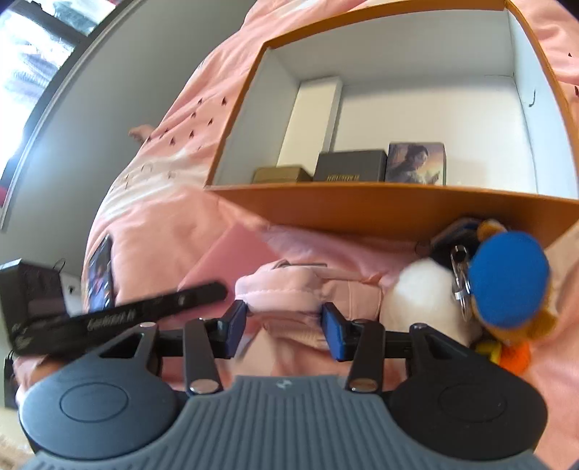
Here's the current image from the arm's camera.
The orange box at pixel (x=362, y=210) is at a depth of 19.1 cm.
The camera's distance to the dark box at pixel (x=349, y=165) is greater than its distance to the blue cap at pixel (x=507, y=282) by 15.7 cm.
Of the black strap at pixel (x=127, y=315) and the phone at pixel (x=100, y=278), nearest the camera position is the black strap.
